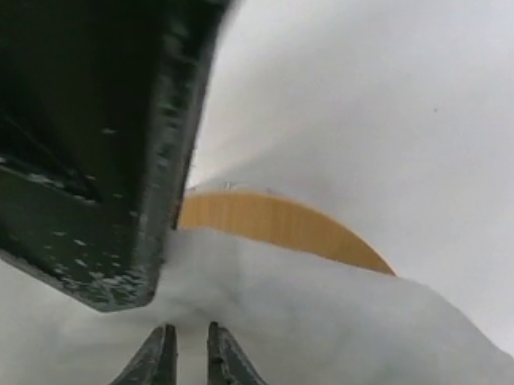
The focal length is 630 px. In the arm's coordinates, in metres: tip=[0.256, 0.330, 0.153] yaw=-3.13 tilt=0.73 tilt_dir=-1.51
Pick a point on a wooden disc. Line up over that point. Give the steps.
Wooden disc: pixel (277, 220)
Where the gripper would land: (210, 256)
Offset right in the image ~ 0.021 m
Offset up in the image ~ 0.026 m
Image right, in the arm's axes = (cos(yaw), sin(yaw)) = (cos(-3.13), sin(-3.13)) = (-1.000, -0.012)
Image up, in the arm's axes = (-sin(yaw), cos(yaw)) = (0.012, -1.000)
Move = offset right * image right + offset up * image up = 0.021 * (-1.000, -0.012) + 0.026 * (0.012, -1.000) = (-0.021, -0.026) m
Goal = tip + move = (0.256, 0.330) + (-0.021, -0.026) = (0.235, 0.304) m
Distance to move = sqrt((-0.021)**2 + (-0.026)**2) = 0.033 m
Lined up before moving (within 0.02 m)? 0.033 >= 0.02, so no
